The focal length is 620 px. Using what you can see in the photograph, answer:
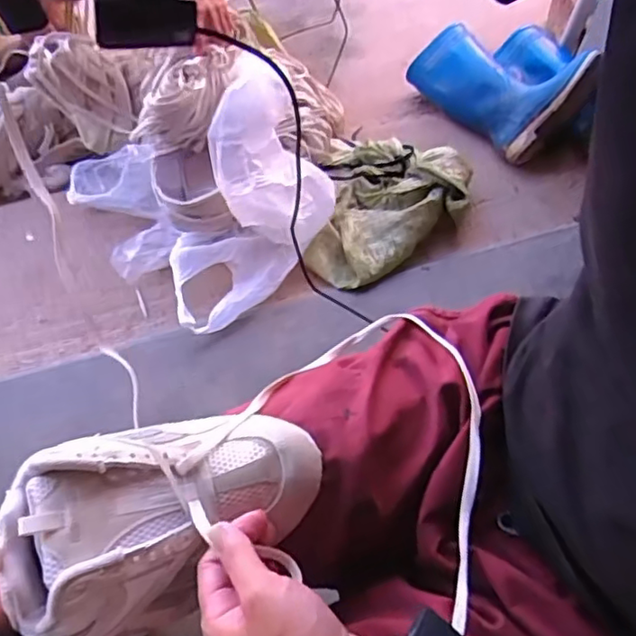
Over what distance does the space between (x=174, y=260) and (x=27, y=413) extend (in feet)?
1.086

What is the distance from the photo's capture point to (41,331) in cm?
103.7

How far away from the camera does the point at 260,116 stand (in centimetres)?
94.1

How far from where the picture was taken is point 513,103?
1.085 metres

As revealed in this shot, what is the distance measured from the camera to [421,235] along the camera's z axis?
1.023 metres

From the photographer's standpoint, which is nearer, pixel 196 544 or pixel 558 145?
pixel 196 544

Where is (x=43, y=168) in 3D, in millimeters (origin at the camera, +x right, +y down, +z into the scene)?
(-532, -289, 1195)

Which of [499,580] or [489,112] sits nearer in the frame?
[499,580]

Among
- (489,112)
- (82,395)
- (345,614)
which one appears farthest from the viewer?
(489,112)

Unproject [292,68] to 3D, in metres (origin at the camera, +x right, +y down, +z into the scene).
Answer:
(-0.046, -0.445, 1.099)

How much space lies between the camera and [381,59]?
131.8 centimetres

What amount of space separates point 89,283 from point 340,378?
28.53 inches

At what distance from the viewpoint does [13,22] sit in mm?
1140

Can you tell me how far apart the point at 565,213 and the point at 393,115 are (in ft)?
1.319

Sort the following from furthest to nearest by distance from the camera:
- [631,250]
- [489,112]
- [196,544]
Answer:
[489,112], [196,544], [631,250]

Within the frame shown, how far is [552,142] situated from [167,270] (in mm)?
733

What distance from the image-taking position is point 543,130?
1.063 metres

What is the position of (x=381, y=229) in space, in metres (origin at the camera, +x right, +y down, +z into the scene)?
(0.107, -0.149, 1.034)

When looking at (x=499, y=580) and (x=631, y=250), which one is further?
(x=499, y=580)

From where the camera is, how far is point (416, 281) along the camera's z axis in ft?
3.396

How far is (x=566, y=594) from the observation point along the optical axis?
412 millimetres

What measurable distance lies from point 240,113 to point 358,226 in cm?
26.8

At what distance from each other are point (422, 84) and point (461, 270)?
0.443m
